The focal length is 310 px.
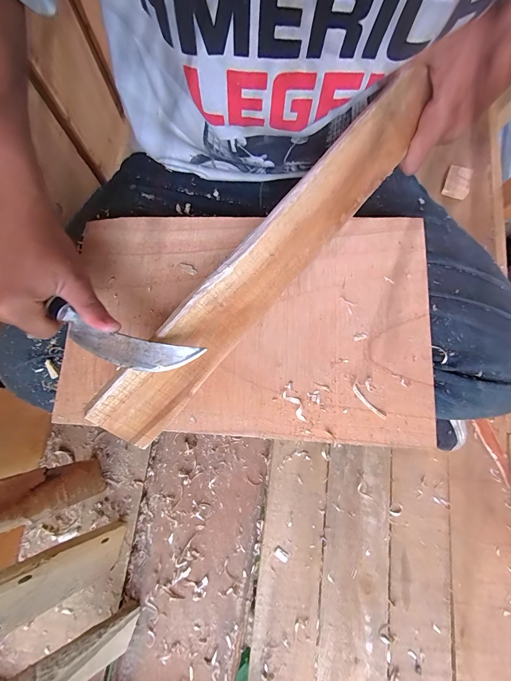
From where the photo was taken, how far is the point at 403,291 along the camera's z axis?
279 mm

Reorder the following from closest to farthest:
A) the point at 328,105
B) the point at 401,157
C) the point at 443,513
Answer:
the point at 328,105 → the point at 401,157 → the point at 443,513

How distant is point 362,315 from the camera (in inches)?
10.93

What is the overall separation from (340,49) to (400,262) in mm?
165

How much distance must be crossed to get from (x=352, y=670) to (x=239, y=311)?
495mm

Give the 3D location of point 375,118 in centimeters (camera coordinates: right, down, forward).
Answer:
(9.9, -18.4, 25.9)

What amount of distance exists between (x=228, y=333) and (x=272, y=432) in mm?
91

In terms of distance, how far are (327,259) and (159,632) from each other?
20.55 inches

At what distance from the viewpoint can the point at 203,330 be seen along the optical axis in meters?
0.251

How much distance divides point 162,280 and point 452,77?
0.298 m

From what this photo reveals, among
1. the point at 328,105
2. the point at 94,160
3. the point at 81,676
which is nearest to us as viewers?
the point at 328,105

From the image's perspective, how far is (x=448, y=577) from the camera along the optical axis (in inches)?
17.06

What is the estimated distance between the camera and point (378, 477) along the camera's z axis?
46.0 cm

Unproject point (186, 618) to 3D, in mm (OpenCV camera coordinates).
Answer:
(-94, 377, 423)

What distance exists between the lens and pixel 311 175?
25.0 centimetres

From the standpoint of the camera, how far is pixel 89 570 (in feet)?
1.253

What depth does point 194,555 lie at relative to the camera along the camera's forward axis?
43.9 cm

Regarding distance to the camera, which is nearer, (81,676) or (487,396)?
(487,396)

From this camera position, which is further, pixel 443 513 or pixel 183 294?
pixel 443 513

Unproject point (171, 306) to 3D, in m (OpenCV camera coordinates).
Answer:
(-0.079, -0.032, 0.293)

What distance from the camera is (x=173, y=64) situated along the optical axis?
238 mm

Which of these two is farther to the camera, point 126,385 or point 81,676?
point 81,676

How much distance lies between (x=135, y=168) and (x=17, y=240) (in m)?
0.224
